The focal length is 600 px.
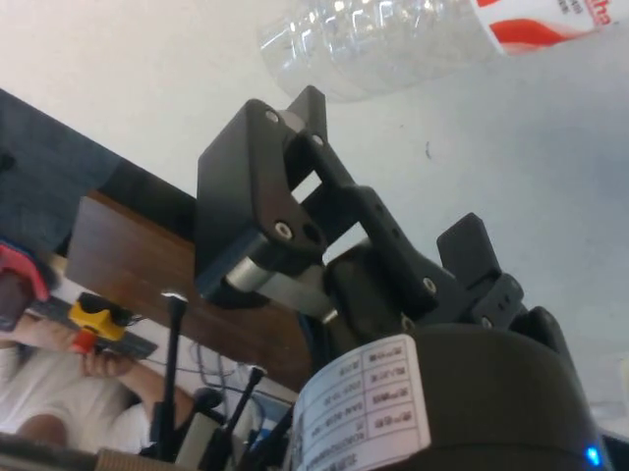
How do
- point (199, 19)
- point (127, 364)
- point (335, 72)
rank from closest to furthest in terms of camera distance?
1. point (335, 72)
2. point (199, 19)
3. point (127, 364)

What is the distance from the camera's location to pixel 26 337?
141.5cm

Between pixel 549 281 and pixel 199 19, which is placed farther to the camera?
pixel 549 281

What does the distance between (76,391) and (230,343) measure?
33.44 inches

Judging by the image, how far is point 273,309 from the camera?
2.705ft

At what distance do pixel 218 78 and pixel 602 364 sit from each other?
41.8cm

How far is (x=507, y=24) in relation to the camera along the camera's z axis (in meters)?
0.216

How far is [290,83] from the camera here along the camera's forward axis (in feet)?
0.940

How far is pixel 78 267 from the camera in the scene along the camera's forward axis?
0.958 metres

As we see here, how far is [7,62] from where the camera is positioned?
464 millimetres

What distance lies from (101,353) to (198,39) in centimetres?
117.7

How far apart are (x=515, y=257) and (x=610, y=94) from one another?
17.1cm

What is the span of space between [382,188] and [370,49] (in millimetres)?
189

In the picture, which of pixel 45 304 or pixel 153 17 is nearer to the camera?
pixel 153 17

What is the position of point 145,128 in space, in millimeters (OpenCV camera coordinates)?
(-135, -94, 476)

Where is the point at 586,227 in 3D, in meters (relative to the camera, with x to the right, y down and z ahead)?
(0.176, -0.012, 0.393)

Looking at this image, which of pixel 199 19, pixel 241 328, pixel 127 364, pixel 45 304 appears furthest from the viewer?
pixel 127 364

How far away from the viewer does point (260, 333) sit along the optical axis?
36.50 inches

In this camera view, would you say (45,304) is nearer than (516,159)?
No

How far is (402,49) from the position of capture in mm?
246

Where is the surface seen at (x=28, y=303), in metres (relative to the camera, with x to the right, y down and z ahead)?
(-0.546, 0.109, 1.143)

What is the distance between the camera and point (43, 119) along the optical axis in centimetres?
213.0

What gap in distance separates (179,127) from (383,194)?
164mm
